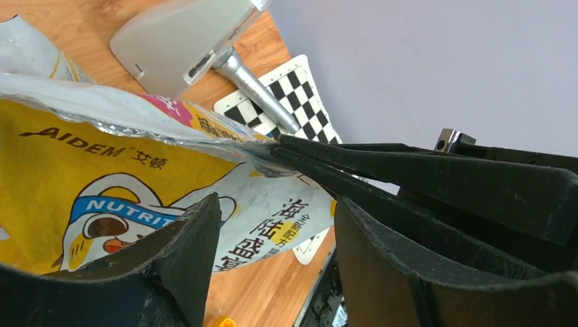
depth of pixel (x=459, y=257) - 11.8cm.
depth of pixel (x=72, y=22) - 38.0cm.
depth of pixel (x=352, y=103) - 80.3cm.
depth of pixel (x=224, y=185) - 20.6cm.
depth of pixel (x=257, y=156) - 17.7cm.
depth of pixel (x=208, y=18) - 35.6cm.
